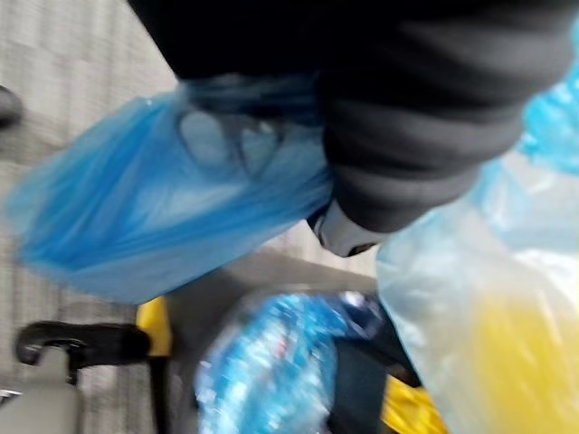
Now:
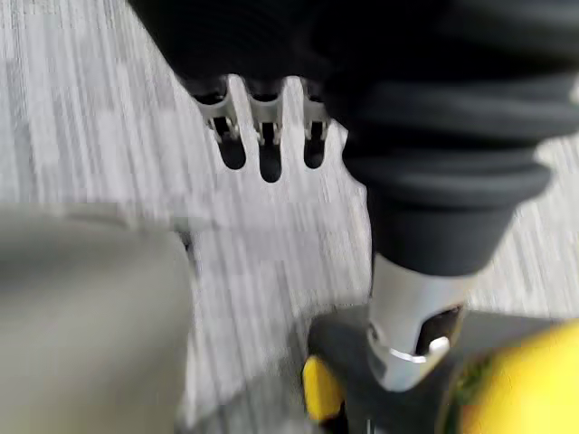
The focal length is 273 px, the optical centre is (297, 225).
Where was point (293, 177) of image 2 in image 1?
hidden
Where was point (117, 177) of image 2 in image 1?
out of view
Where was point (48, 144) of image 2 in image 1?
out of view
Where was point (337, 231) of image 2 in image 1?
hidden
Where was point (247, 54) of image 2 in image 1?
on the gripper
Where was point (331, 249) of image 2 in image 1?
hidden
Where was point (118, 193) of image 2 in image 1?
out of view
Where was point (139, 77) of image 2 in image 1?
out of view
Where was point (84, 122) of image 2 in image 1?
out of view
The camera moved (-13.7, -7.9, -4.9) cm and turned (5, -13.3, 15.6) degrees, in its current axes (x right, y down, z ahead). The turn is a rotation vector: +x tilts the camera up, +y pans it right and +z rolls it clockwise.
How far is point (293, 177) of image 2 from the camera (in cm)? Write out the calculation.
Same point in image 1: hidden, so can't triangulate
Depth ≈ 62.3 cm
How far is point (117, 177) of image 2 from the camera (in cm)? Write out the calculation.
Same point in image 1: out of view, so can't triangulate
Depth ≈ 49.8 cm
